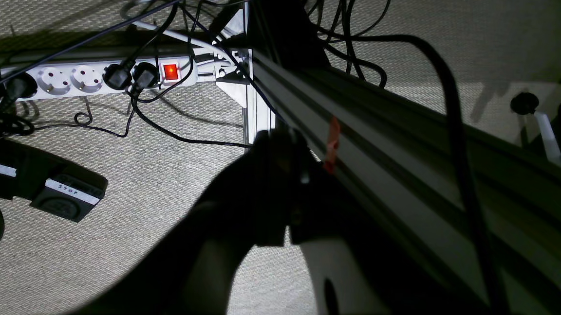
How far would I have to move to get from the white power strip @ <80, 77> to the pale woven carpet @ <153, 181> in a straight line? I get 295 millimeters.
What is the true 3D distance from the spot at pixel <46, 65> to the spot at pixel <182, 129>? That's roughly 257 millimeters.
what is distance of the white power strip @ <80, 77> to the camera Close to 433 millimeters.
Depth reading at the pale woven carpet @ <153, 181>? 653 millimeters from the camera.
Along the viewing direction, how far away is the spot at pixel <46, 65>? It's about 415 millimeters away.
Which is closer to the camera if you compare the spot at pixel <128, 116> and the spot at pixel <475, 56>? The spot at pixel <128, 116> is closer to the camera.
Range to the spot at pixel <254, 104>? I'd say 572 millimeters.
